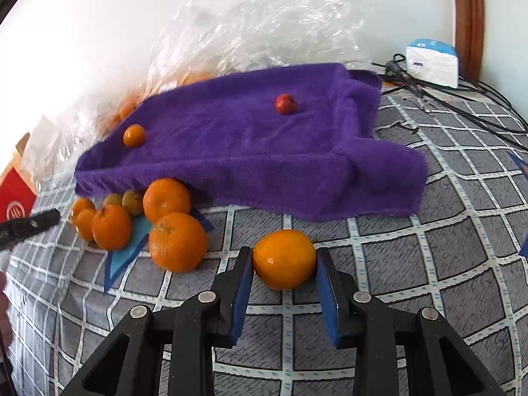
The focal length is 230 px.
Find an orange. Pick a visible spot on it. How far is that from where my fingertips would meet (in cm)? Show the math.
Where the fingertips would meet: at (286, 258), depth: about 12.9 cm
Orange: at (284, 259), depth: about 10.3 cm
Ahead = object depth - fingertip depth = 10.3 - 12.9 = -2.6 cm
Right of the fingertips: about -0.1 cm
Down from the fingertips: about -0.7 cm
Total distance = sqrt(ahead^2 + right^2 + down^2) = sqrt((-2.6)^2 + (-0.1)^2 + (-0.7)^2) = 2.7 cm
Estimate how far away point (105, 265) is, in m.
0.151
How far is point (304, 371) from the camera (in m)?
0.090
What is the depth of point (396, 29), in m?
0.341
